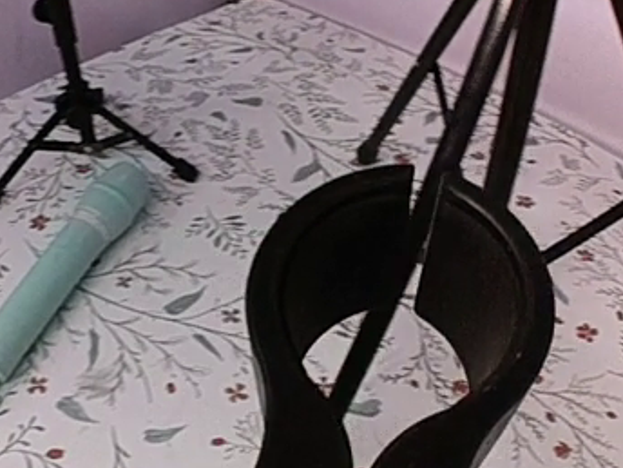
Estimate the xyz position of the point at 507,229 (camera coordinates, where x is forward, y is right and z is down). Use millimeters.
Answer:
(102, 34, -1)

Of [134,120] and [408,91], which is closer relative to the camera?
[408,91]

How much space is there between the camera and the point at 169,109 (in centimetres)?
60.9

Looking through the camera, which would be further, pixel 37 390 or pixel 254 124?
pixel 254 124

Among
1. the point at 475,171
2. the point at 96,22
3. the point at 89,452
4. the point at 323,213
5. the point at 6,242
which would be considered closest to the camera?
the point at 323,213

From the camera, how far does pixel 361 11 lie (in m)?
0.759

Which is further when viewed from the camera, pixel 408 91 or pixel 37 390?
pixel 408 91

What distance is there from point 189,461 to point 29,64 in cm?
58.7

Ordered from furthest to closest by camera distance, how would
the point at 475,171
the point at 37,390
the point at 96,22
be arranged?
the point at 96,22 → the point at 475,171 → the point at 37,390

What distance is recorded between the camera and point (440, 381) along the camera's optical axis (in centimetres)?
38.3

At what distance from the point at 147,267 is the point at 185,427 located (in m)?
0.139

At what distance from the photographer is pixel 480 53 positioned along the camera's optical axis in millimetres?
248

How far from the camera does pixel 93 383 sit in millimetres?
373

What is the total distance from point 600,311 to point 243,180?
1.017ft

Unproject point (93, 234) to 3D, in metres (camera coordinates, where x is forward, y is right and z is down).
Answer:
(0.432, -0.159, 0.001)

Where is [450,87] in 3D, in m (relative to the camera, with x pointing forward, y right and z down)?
(0.649, 0.152, -0.158)

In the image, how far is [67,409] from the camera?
35.8 centimetres

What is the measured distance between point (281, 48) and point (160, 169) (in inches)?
10.23

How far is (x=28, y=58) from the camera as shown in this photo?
706 millimetres

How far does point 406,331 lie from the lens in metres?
0.413

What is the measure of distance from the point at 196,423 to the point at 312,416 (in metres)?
0.295

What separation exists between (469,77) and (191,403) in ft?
0.822

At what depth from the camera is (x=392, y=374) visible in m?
0.386
